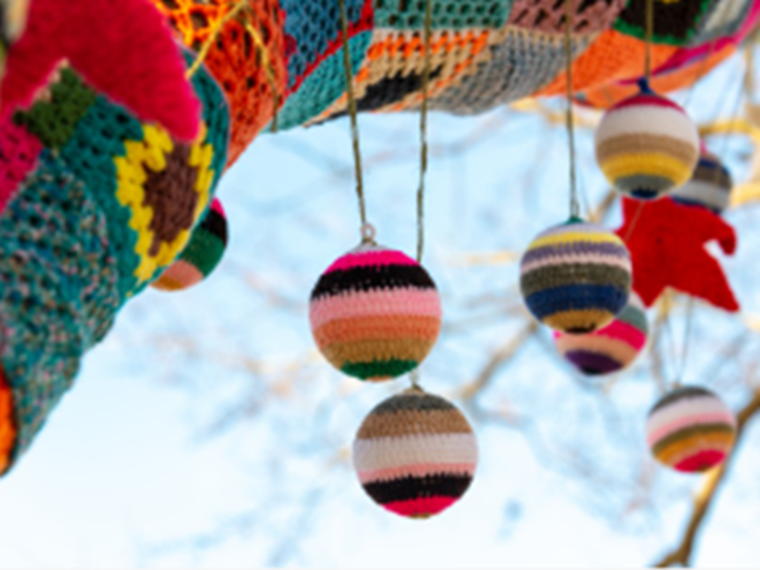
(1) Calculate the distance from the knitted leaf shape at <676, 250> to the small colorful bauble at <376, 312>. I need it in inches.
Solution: 21.3 inches.
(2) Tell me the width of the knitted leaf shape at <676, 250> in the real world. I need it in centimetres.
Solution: 9.2 centimetres.
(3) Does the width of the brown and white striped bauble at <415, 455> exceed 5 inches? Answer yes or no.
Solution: No.
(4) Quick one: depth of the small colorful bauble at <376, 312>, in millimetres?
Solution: 909 millimetres.
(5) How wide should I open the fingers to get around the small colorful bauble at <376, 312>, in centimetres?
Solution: 7.5 centimetres.
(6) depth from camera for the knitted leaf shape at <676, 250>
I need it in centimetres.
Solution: 138.9 centimetres.
